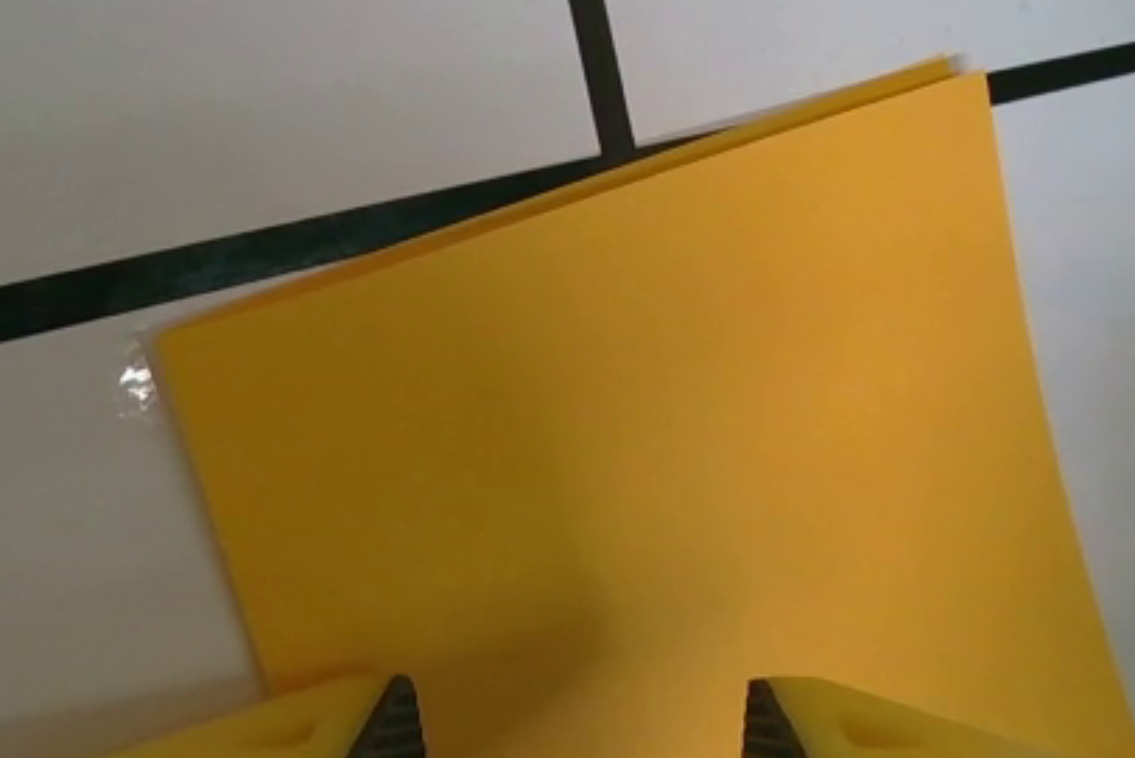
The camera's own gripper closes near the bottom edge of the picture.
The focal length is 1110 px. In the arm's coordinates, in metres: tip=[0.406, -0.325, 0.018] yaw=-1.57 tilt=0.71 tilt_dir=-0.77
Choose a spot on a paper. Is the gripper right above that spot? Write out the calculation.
Paper: pixel (649, 457)
Spot straight below the gripper: (535, 701)
Offset right in the image ≈ 0.013 m
Offset up in the image ≈ 0.021 m
Image right, in the arm's axes = (cos(yaw), sin(yaw)) = (cos(-1.57), sin(-1.57)) = (0.001, -1.000)
Image up, in the arm's axes = (-sin(yaw), cos(yaw)) = (1.000, 0.001)
Move = offset right × image right + offset up × image up = 0.013 × (0.001, -1.000) + 0.021 × (1.000, 0.001) = (0.021, -0.013) m
Goal = tip + move = (0.406, -0.325) + (0.021, -0.013) = (0.427, -0.338) m
Length of the move = √(0.021² + (-0.013)²) = 0.025 m
Lined up (within 0.02 m)? 0.025 ≥ 0.02, so no
